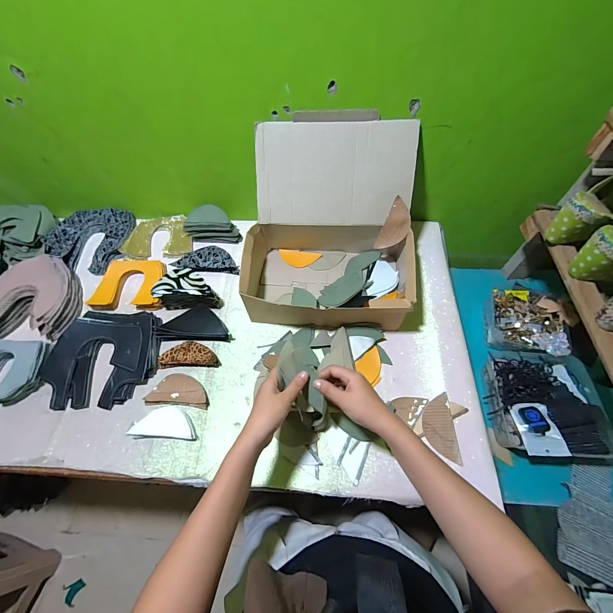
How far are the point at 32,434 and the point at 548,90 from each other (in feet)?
3.545

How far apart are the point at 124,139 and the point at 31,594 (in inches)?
53.03

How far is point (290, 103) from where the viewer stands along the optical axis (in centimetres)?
53.5

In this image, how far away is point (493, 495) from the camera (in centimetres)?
44.9

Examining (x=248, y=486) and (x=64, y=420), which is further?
(x=64, y=420)

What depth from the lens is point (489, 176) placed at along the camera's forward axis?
0.626 metres

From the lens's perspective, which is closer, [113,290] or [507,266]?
[113,290]

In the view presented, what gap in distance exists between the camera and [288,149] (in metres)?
0.579

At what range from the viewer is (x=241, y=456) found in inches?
14.24

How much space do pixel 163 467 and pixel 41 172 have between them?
2.412 feet

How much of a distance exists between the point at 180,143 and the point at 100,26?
0.639 feet

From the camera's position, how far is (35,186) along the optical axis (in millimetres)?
736

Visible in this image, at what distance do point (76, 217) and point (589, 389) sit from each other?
1.244m

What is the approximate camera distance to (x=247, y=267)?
0.579 meters

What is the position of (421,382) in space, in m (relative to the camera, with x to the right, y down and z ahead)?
(0.215, 0.141, 0.548)

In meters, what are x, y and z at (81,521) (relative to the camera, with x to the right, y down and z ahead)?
(-0.813, 0.780, 1.062)

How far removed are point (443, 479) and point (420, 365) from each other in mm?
244

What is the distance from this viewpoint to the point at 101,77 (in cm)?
51.4

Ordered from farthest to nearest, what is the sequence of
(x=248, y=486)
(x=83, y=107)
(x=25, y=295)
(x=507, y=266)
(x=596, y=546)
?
1. (x=507, y=266)
2. (x=25, y=295)
3. (x=83, y=107)
4. (x=596, y=546)
5. (x=248, y=486)

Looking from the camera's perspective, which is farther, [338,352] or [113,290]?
[113,290]

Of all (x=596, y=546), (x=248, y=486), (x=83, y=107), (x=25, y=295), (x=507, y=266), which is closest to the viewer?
(x=248, y=486)

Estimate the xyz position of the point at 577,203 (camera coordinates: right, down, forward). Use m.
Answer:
(0.447, -0.171, 0.485)

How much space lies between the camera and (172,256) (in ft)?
2.354
